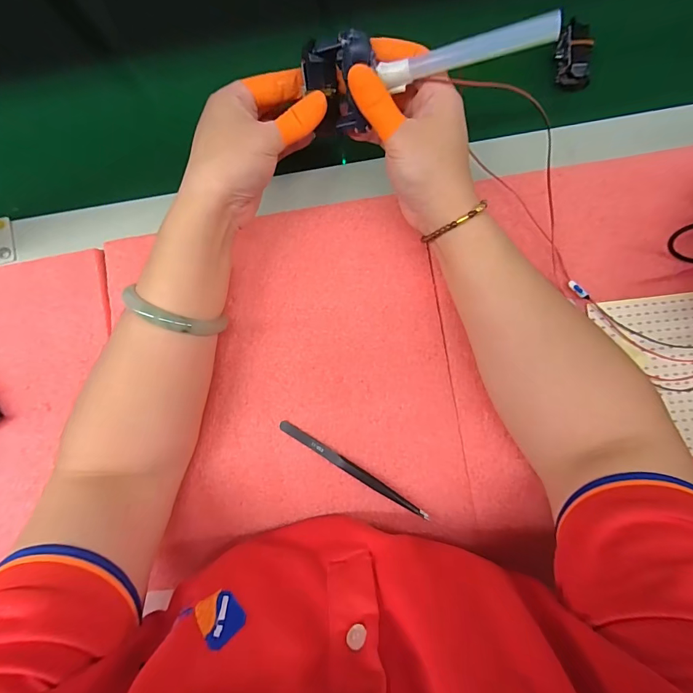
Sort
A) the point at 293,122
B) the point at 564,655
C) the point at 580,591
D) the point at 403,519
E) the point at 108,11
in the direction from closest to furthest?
the point at 564,655
the point at 580,591
the point at 293,122
the point at 403,519
the point at 108,11

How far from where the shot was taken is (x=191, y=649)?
18.6cm

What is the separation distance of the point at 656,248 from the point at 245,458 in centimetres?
36.9

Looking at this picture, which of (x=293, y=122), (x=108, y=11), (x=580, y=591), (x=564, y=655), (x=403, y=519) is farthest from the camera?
(x=108, y=11)

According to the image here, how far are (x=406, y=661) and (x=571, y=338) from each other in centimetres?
20.3

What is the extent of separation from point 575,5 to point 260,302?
419 millimetres

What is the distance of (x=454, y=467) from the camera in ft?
0.986

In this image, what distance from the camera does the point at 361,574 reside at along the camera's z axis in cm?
23.8

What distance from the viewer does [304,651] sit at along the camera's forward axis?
0.658ft

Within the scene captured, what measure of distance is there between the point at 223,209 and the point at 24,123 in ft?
1.903

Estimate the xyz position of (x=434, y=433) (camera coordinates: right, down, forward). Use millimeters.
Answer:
(70, 69, 302)

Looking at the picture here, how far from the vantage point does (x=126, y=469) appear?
24.1 centimetres

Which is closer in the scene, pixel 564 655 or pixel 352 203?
pixel 564 655

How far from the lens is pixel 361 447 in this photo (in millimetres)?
302

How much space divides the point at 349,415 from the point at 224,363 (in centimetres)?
11.2

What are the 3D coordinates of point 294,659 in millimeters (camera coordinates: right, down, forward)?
(-27, 161, 196)

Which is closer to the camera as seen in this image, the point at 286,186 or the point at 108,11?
the point at 286,186

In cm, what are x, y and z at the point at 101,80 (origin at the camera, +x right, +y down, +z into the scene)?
(-41.3, -44.7, 60.9)

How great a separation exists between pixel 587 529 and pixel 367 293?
20.7 centimetres

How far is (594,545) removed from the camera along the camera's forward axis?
0.196 m

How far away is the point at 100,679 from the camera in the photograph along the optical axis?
17.5 centimetres

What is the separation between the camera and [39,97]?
0.556 meters
